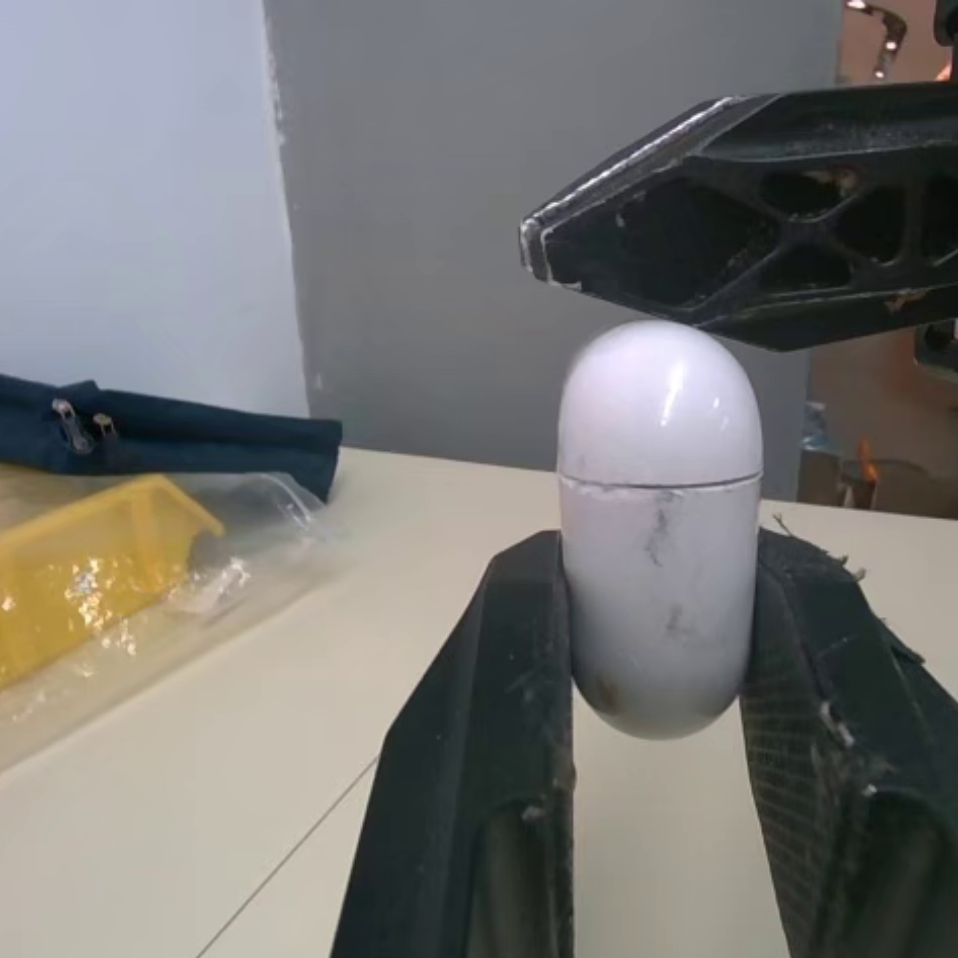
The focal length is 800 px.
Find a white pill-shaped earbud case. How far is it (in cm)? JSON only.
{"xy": [657, 517], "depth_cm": 7.6}
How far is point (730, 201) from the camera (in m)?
0.09
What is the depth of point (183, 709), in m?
0.38
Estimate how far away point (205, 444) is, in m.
0.55
